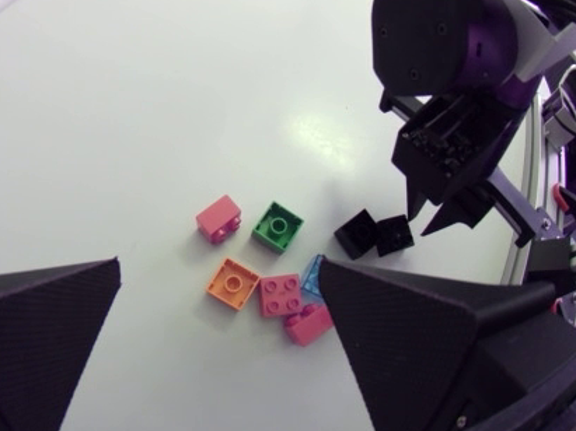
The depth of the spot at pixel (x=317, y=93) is 34 centimetres.
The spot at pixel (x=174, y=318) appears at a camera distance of 24 centimetres.
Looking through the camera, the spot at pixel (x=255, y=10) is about 38 centimetres away.
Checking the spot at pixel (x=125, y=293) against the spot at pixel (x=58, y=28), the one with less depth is the spot at pixel (x=125, y=293).
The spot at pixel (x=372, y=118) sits 35 centimetres from the camera.
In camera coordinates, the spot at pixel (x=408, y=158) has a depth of 17 centimetres.
